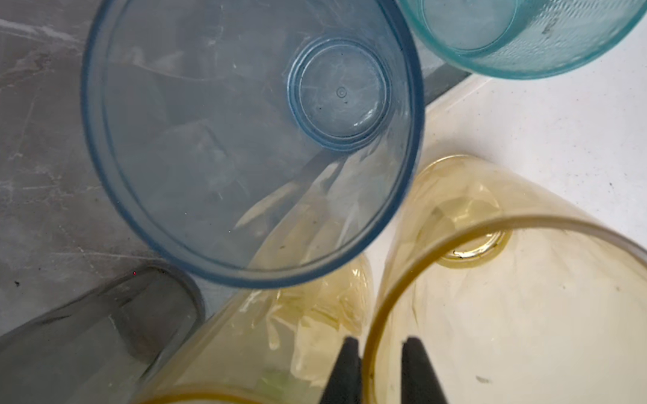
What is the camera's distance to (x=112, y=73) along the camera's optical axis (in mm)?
106

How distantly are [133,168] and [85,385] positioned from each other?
120mm

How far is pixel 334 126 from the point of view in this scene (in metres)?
0.23

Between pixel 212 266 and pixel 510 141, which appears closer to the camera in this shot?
pixel 212 266

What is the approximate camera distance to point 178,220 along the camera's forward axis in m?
0.12

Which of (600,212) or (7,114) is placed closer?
(600,212)

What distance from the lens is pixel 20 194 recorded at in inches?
11.43

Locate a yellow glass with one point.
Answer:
(570, 339)

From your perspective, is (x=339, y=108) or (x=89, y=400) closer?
(x=89, y=400)

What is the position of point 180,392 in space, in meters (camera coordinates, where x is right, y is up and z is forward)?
(-0.034, -0.043, 0.117)

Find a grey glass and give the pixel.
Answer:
(7,377)

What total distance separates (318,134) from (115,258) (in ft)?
0.50

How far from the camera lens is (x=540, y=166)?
0.21m

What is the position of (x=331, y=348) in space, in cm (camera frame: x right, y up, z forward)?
(0.4, -4.5, 14.8)

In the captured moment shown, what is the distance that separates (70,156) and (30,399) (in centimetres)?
14.7

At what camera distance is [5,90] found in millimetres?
273

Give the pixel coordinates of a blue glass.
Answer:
(251,89)

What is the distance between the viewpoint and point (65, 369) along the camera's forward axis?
192mm

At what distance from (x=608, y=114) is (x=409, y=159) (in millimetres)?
174

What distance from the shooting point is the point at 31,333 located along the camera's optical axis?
0.20 m
